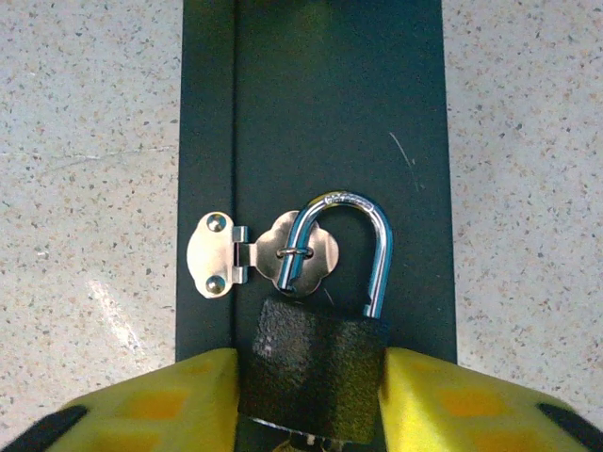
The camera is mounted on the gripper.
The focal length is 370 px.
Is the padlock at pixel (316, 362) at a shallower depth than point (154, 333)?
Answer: yes
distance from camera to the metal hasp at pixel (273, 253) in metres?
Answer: 0.097 m
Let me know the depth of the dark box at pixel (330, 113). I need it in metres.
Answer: 0.102 m
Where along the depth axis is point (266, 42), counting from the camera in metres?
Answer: 0.105 m
